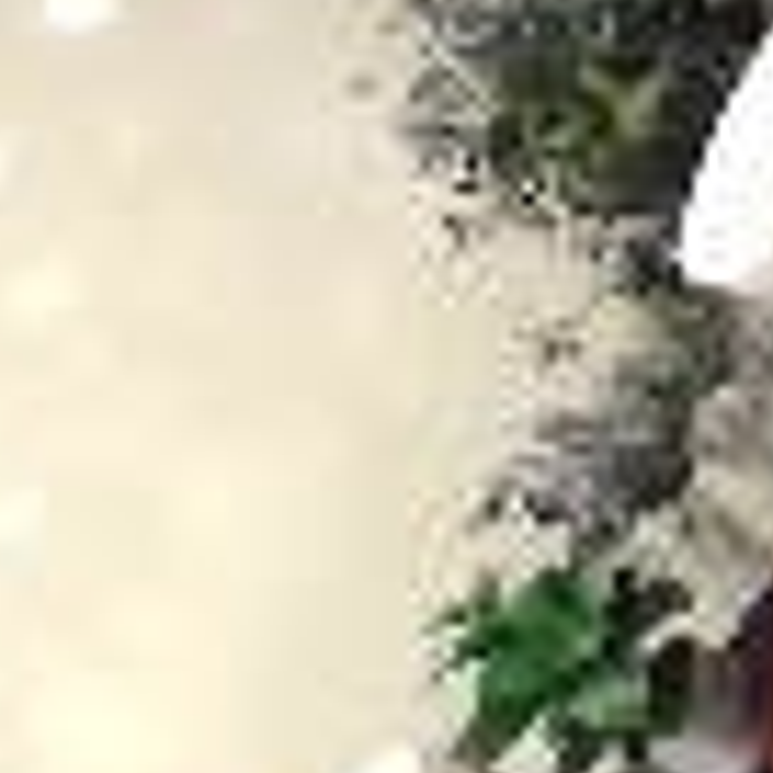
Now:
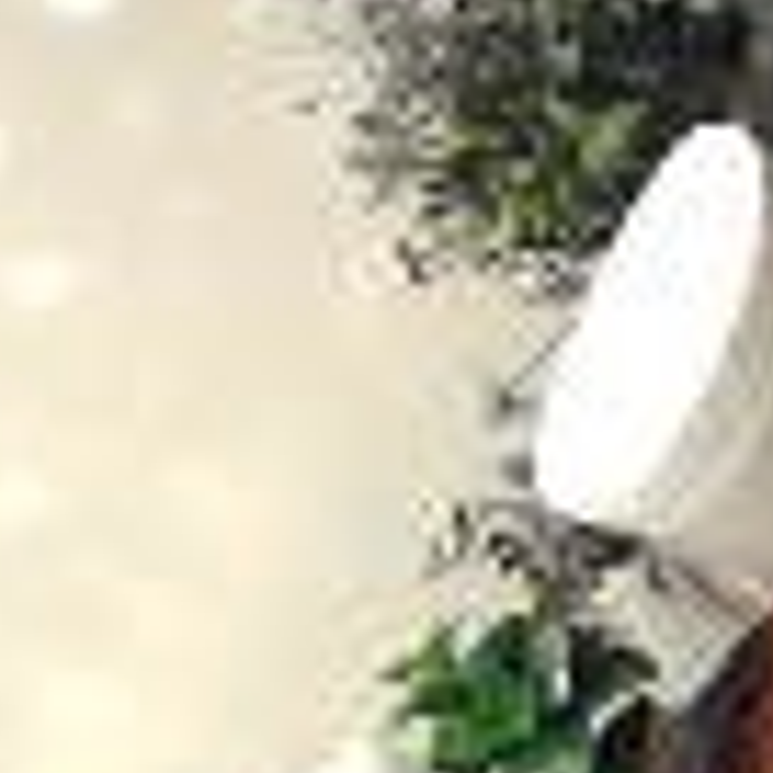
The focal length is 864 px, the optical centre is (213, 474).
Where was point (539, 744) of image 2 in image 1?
[591, 672]
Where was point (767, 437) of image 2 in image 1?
out of view
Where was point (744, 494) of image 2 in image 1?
out of view
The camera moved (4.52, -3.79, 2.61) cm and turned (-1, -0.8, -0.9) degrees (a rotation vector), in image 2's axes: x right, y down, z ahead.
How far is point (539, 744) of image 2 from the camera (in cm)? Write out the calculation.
Match in image 1: (591, 672)
Lens distortion: too large to triangulate
Depth: about 45.4 cm
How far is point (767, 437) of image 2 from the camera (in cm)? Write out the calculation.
Match in image 1: out of view, so can't triangulate
Depth: about 7.7 cm
